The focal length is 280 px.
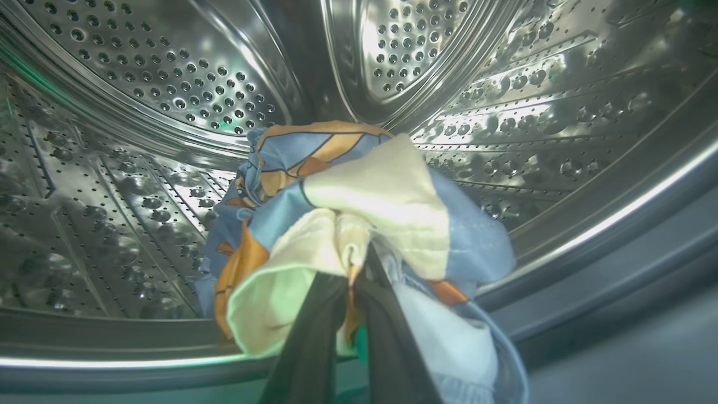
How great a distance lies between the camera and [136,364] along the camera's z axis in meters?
0.102

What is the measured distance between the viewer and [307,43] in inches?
11.02

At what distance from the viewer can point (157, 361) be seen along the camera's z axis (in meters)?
0.106

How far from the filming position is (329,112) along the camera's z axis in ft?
1.071

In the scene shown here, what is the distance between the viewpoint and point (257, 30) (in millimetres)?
275

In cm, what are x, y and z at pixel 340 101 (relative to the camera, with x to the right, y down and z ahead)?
(-2.3, -13.4, 31.9)

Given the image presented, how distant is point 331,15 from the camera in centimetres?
26.3

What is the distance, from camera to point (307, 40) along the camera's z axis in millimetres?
278

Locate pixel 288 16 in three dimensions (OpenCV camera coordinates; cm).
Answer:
(-7.1, -19.6, 26.3)

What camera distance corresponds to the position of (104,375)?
9.7 cm

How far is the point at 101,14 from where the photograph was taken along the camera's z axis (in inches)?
9.59
